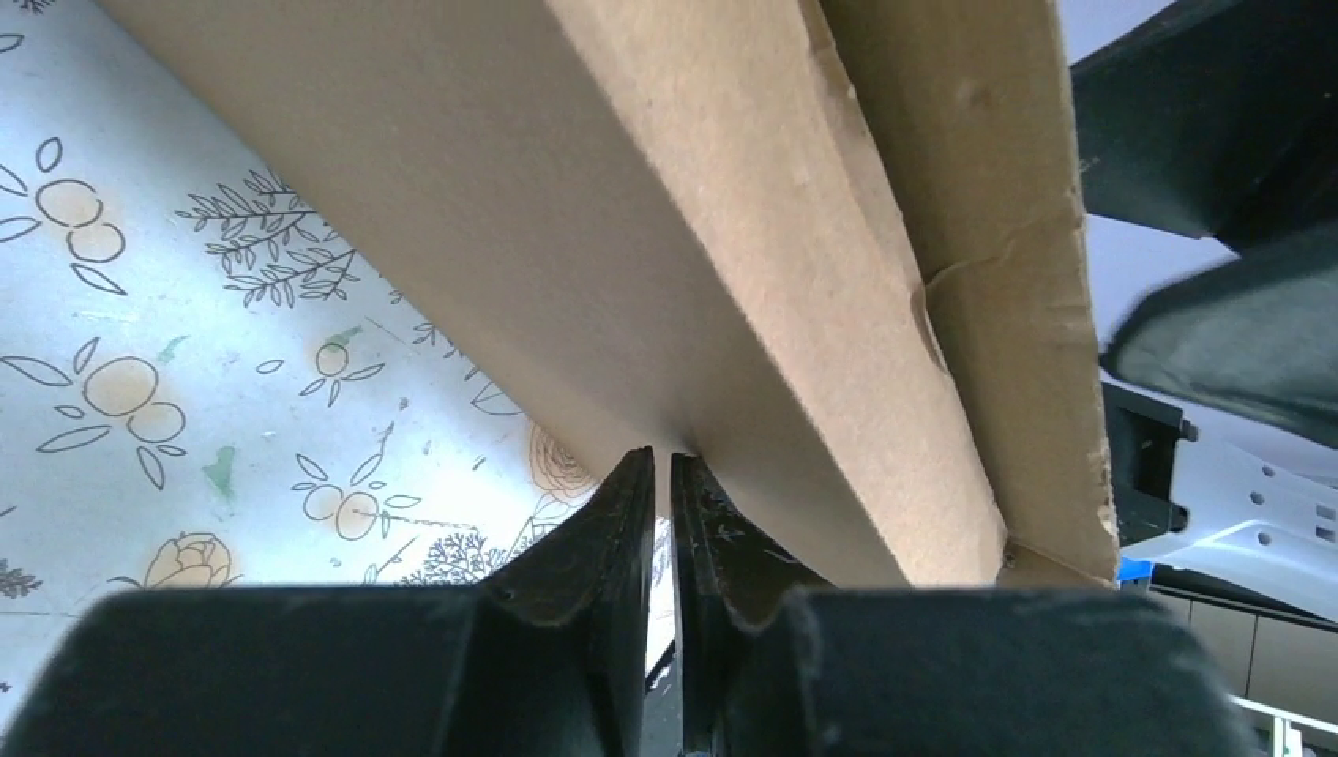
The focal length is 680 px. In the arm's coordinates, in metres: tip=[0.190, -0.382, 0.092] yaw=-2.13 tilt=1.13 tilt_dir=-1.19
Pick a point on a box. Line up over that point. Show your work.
Box: pixel (726, 290)
Spot straight below the gripper: (662, 471)
Error right in the picture ≈ -0.046 m (measured in the arm's xy plane; from this camera angle, the point appears right of the landing spot)
Error up in the picture ≈ 0.034 m
Picture right, in the arm's axes = (cos(yaw), sin(yaw)) = (cos(-2.13), sin(-2.13)) = (-0.531, -0.848)
Picture up, in the arm's axes = (-sin(yaw), cos(yaw)) = (0.848, -0.531)
Move = error right · picture right + error up · picture up = -0.046 · (-0.531, -0.848) + 0.034 · (0.848, -0.531) = (0.053, 0.021) m
Goal = tip + move = (0.190, -0.382) + (0.053, 0.021) = (0.243, -0.361) m
Distance to move = √(0.053² + 0.021²) = 0.057 m
Lined up before moving (within 0.02 m)? 0.057 ≥ 0.02, so no
